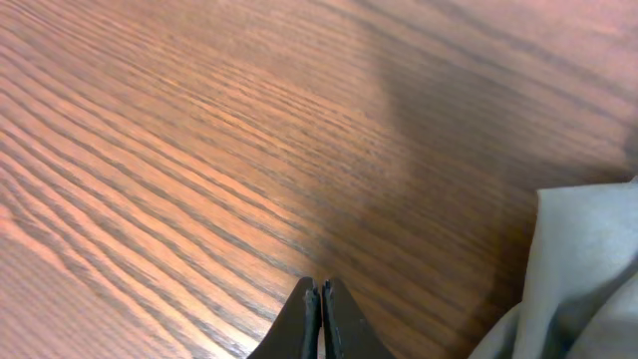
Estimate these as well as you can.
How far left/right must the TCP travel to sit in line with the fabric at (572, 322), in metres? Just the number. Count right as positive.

0.096

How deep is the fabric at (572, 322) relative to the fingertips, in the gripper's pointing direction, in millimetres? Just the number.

15

